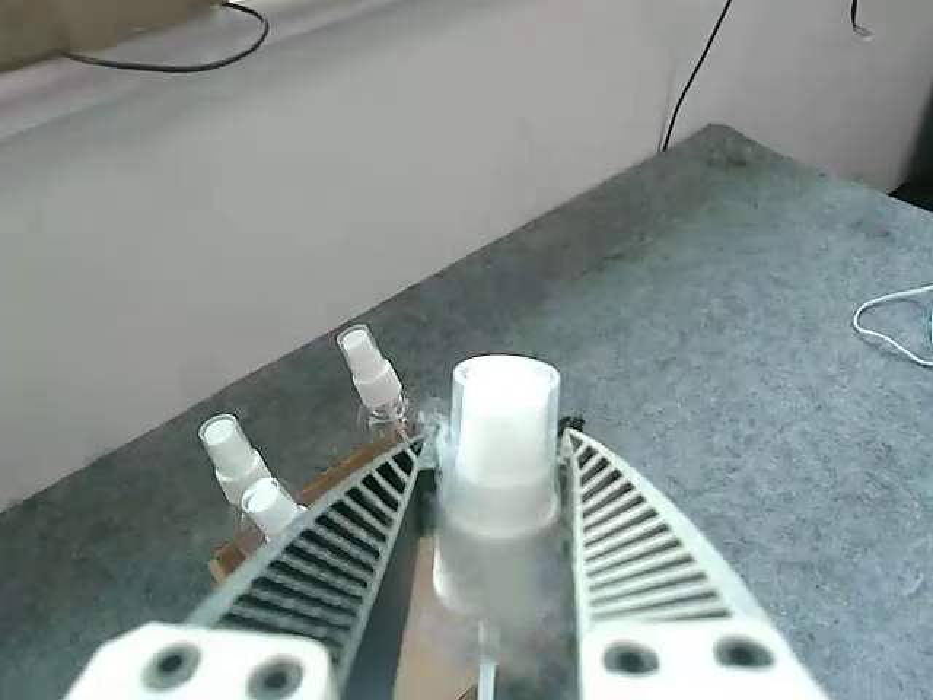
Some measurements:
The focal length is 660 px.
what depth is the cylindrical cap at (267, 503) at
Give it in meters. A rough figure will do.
It's about 0.27 m away.

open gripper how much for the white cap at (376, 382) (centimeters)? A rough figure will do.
Around 2 cm, I'd say.

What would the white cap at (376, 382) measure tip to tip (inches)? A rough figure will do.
Approximately 2 in.

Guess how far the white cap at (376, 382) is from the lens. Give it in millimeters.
The depth is 345 mm.

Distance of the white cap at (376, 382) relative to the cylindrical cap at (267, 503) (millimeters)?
Approximately 93 mm.

